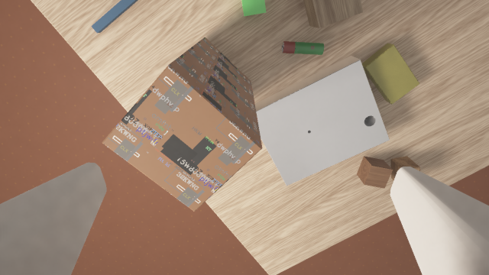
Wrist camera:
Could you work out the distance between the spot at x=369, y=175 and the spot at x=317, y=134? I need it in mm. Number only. 101
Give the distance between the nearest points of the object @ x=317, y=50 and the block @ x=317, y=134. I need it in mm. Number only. 20
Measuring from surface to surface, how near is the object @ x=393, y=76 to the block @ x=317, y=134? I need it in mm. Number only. 6
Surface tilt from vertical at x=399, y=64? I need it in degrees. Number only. 90
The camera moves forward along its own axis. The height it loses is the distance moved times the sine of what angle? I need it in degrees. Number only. 68
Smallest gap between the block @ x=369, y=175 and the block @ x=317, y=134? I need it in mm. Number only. 27
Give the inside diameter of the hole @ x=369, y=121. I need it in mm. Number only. 15
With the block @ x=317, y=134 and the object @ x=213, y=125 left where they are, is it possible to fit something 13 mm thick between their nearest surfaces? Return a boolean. true
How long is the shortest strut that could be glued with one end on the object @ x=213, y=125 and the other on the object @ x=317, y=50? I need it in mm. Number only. 53
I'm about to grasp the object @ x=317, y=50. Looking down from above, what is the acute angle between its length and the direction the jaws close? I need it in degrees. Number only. 2
